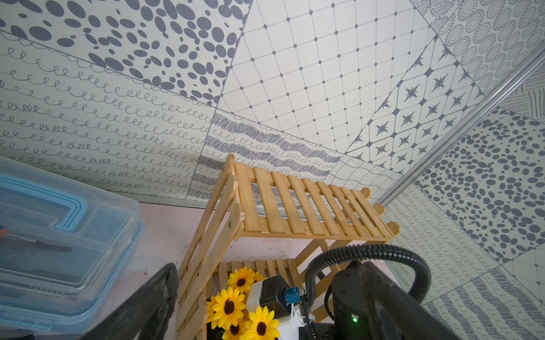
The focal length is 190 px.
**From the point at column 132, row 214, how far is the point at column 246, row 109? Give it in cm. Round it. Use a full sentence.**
The distance separating the point at column 132, row 214 and the point at column 246, row 109 is roughly 29 centimeters.

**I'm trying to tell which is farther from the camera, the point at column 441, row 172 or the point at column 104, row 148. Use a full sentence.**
Of the pair the point at column 441, row 172 and the point at column 104, row 148, the one farther out is the point at column 441, row 172.

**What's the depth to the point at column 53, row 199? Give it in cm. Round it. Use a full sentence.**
In camera coordinates, the point at column 53, row 199 has a depth of 27 centimeters.

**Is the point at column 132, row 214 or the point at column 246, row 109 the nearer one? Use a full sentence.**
Of the two, the point at column 132, row 214 and the point at column 246, row 109, the one nearest the camera is the point at column 132, row 214.

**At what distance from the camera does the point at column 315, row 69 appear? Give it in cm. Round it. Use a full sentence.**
The depth of the point at column 315, row 69 is 42 centimeters.

